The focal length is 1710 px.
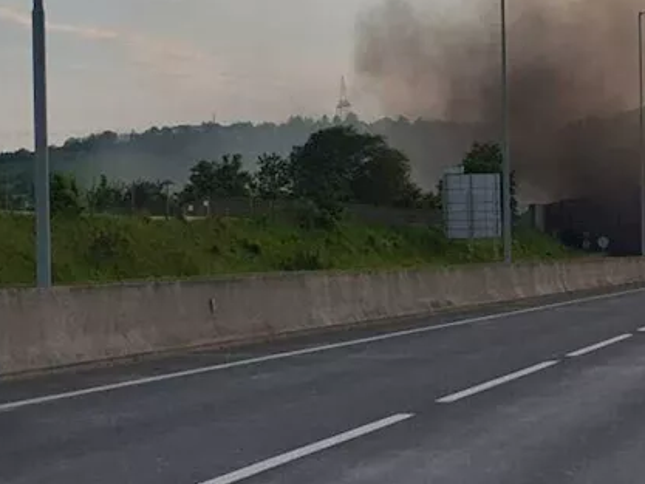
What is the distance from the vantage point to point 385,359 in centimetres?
2155

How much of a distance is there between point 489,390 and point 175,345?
7722mm

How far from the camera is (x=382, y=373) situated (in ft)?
62.9

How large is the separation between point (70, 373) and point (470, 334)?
8981 mm

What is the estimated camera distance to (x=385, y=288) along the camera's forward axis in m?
33.7

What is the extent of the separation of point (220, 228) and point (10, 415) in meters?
38.1

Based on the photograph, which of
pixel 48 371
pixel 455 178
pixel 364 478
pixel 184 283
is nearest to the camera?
pixel 364 478

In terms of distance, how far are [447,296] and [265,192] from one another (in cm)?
3971

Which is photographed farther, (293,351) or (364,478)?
(293,351)

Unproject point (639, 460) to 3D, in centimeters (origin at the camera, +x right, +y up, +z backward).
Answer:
(212, -147, -1136)

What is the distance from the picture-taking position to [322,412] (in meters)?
14.9

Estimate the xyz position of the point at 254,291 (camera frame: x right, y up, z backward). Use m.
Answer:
(-1.04, -0.76, -26.97)

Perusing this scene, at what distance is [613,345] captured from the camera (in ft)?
78.7

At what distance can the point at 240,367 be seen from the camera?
20418 mm

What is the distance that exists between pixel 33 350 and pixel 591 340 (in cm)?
899

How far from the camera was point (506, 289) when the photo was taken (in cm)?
4386

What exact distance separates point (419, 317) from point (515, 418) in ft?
65.5

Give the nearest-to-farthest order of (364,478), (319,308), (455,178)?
(364,478), (319,308), (455,178)

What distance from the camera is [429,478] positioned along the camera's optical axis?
10.6 meters

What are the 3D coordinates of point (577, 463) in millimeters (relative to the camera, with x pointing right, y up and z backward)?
(1684, -1464, -11246)

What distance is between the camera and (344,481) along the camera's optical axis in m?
10.5

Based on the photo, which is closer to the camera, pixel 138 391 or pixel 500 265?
pixel 138 391

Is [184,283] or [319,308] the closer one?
[184,283]
